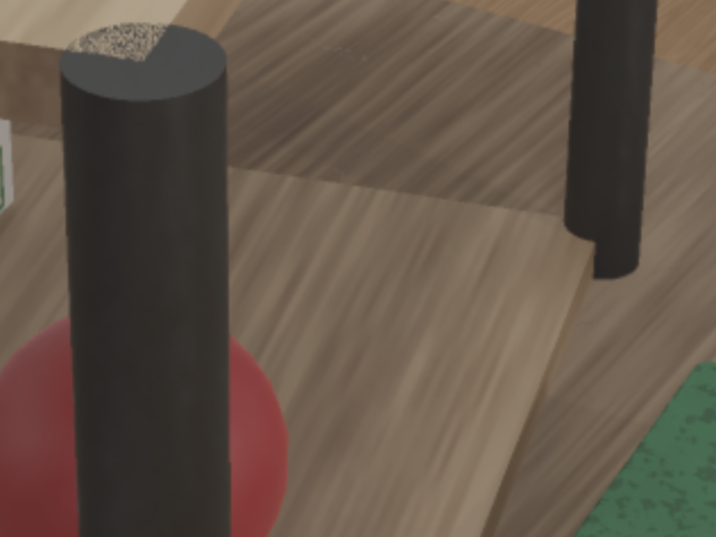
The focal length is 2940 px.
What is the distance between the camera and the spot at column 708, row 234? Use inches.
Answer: 31.0 inches.
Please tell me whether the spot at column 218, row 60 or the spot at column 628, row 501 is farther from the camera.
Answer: The spot at column 628, row 501.
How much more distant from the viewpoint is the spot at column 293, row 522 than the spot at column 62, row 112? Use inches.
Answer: 11.8 inches.
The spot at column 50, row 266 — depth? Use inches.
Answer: 29.5 inches.
